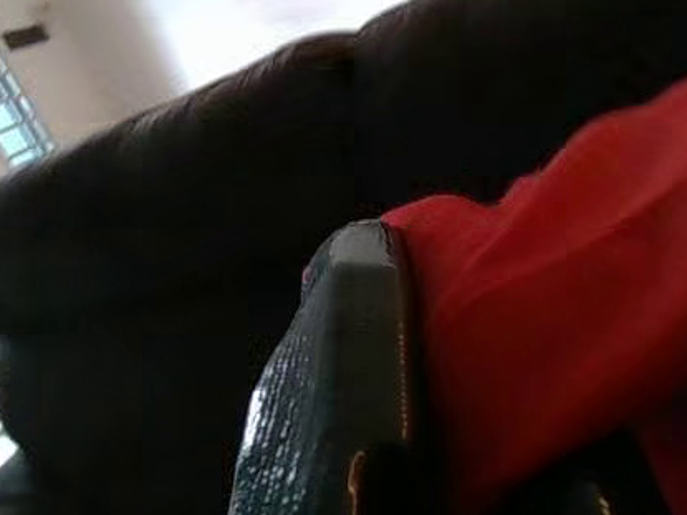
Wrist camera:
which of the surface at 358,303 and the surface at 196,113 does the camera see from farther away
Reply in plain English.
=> Between the surface at 196,113 and the surface at 358,303, the one that lies farther from the camera is the surface at 196,113.
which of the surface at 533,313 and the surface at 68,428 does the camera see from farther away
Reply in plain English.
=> Between the surface at 68,428 and the surface at 533,313, the one that lies farther from the camera is the surface at 68,428.
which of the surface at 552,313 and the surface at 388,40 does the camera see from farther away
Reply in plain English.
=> Between the surface at 388,40 and the surface at 552,313, the one that lies farther from the camera is the surface at 388,40.
